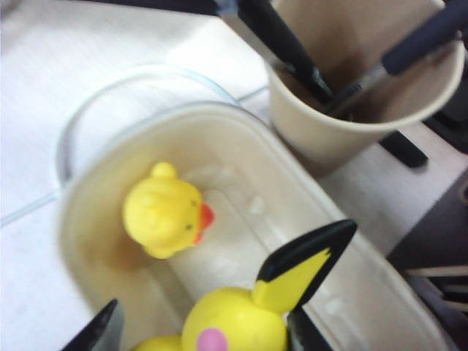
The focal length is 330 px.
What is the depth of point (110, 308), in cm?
8.8
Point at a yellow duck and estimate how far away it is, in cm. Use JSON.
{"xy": [164, 210], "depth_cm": 14.5}
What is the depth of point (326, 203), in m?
0.15
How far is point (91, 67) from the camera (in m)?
0.23
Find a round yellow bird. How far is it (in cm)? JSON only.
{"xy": [238, 322], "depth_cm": 7.8}
